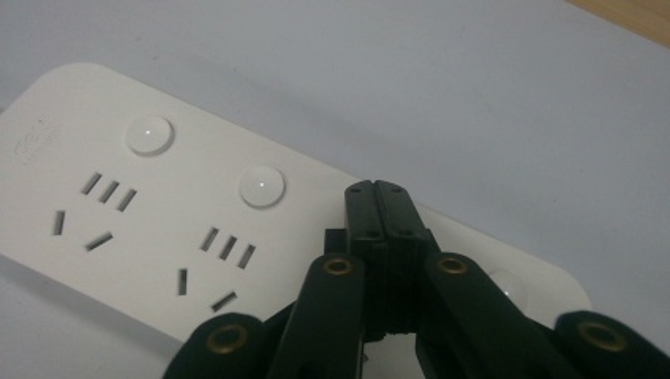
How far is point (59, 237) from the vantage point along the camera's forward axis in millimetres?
100

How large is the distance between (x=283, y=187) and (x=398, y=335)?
5.5 centimetres

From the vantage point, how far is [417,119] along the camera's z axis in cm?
16.3

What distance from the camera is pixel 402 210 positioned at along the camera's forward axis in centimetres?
8.4

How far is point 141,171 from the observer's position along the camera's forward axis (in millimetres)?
109

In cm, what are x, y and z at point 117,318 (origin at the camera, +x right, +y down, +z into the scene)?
(-7.7, 4.6, 12.2)

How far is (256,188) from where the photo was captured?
109mm

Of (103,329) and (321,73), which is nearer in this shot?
(103,329)

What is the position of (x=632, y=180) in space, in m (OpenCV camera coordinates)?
(0.144, -0.004, 0.164)

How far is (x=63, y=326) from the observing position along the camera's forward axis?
0.120 meters

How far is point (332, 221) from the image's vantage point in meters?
0.108

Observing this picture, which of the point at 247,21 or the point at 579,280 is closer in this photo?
the point at 579,280

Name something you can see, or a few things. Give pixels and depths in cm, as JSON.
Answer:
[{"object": "power strip", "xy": [160, 213], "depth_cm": 10.5}]

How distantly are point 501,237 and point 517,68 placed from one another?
0.092m

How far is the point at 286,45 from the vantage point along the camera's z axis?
0.170 meters

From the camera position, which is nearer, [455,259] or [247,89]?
[455,259]

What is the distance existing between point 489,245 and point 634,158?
11.8 centimetres

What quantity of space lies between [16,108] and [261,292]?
101mm
